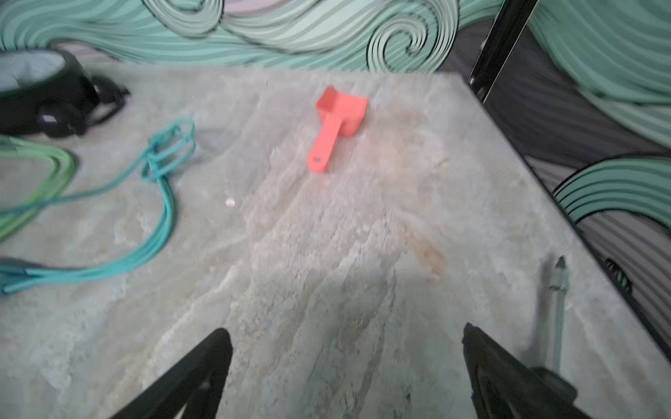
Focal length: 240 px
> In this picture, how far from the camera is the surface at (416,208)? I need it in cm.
22 centimeters
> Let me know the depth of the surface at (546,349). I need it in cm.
16 centimeters
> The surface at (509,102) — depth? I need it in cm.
38 centimeters
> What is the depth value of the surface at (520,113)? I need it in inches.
14 inches
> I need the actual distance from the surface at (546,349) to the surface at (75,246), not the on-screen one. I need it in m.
0.35 meters
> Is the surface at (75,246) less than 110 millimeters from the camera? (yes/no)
no
